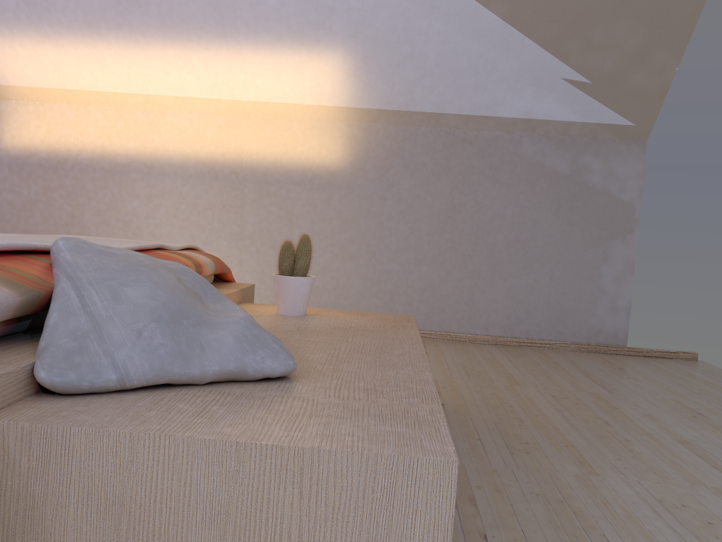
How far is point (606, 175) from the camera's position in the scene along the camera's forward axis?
11.8 feet

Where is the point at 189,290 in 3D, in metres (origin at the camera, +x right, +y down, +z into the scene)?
(-0.35, 0.04, 1.27)

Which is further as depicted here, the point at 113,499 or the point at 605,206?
the point at 605,206

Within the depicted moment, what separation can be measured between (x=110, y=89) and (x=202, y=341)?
3015 millimetres

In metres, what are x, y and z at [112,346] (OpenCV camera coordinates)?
(-0.40, 0.12, 1.02)

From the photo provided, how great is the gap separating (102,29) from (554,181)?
264 centimetres

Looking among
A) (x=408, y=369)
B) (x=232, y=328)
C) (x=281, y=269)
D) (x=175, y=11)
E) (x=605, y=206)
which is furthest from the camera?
(x=605, y=206)

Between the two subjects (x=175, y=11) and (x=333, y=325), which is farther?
(x=175, y=11)

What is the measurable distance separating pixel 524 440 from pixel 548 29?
7.18 ft

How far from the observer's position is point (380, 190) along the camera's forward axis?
12.0ft

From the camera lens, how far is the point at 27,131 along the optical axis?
3750 mm

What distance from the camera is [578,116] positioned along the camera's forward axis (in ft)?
11.5

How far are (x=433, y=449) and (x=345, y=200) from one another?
9.57 feet

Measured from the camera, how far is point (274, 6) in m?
3.20

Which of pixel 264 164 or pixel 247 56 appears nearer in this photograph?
pixel 247 56

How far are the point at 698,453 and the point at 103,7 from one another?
336 centimetres

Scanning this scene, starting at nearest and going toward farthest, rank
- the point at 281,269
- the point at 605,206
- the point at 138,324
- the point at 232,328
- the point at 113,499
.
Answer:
1. the point at 113,499
2. the point at 138,324
3. the point at 232,328
4. the point at 281,269
5. the point at 605,206

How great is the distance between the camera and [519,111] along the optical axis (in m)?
3.52

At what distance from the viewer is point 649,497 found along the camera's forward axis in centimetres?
153

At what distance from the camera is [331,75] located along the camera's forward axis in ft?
11.3

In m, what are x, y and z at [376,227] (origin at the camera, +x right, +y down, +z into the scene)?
(0.09, -0.26, 3.68)

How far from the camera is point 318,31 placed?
3.27m

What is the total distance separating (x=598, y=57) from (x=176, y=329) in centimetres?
292
